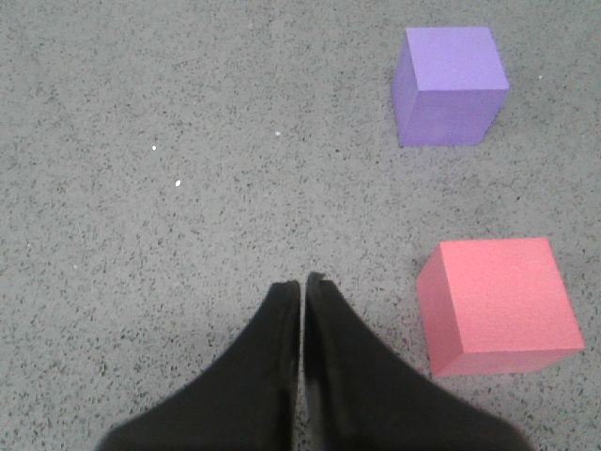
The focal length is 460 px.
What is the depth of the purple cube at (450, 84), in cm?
32.6
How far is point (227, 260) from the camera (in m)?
0.306
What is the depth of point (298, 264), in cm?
30.5
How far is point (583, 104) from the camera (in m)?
0.379
